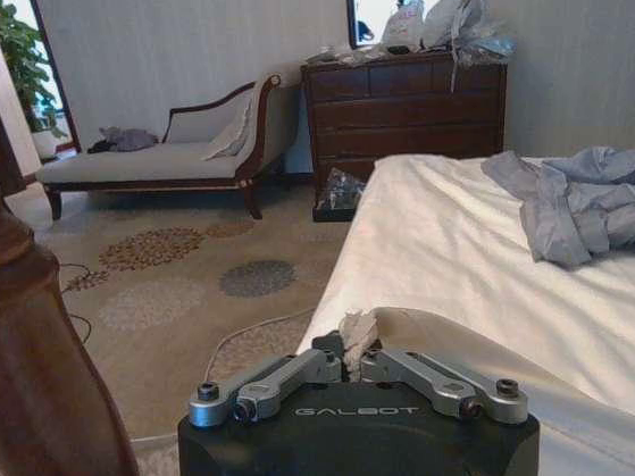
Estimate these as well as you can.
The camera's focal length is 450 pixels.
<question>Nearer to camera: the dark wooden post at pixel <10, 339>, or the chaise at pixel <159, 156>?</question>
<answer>the dark wooden post</answer>
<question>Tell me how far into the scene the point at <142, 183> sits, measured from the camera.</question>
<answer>2.92 m</answer>
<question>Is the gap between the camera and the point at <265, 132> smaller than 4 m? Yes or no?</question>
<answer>yes</answer>
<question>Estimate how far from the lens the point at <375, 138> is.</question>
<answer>2.74 m</answer>
